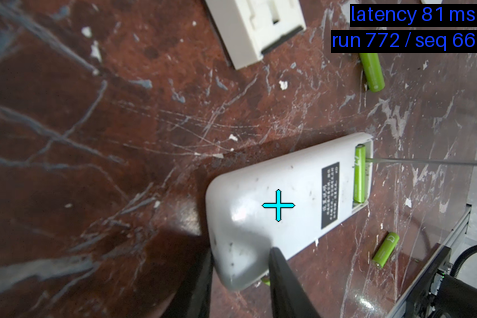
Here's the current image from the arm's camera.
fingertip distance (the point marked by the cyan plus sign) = 32 millimeters.
